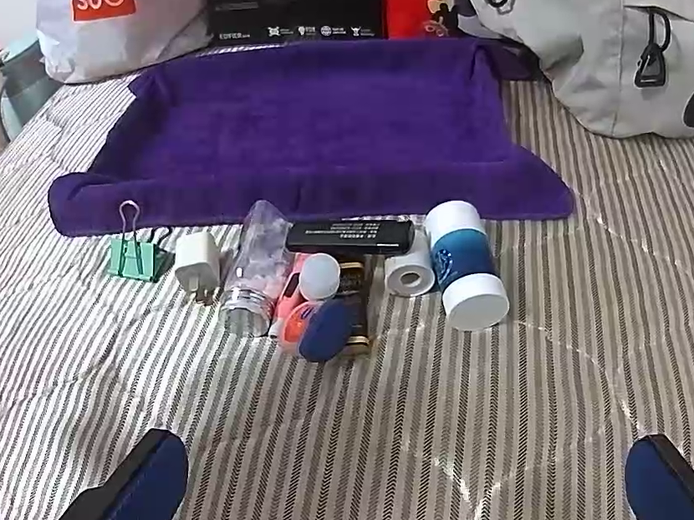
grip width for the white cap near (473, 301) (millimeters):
35
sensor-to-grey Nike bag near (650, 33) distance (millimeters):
337
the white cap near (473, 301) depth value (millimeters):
276
